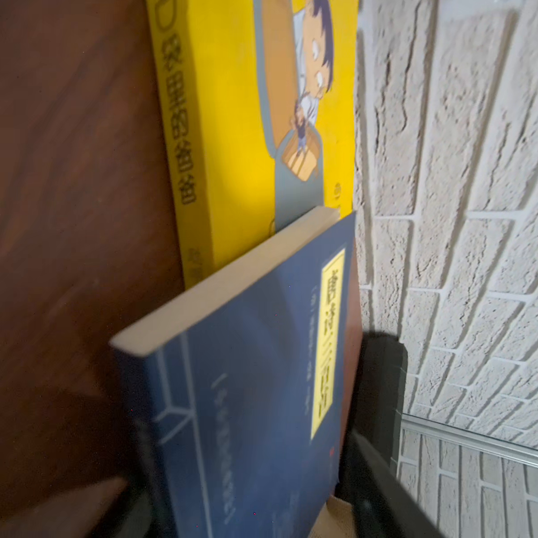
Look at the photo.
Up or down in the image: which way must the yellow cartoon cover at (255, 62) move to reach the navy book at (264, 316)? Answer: down
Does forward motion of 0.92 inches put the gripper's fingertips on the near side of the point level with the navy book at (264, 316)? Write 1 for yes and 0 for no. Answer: 0
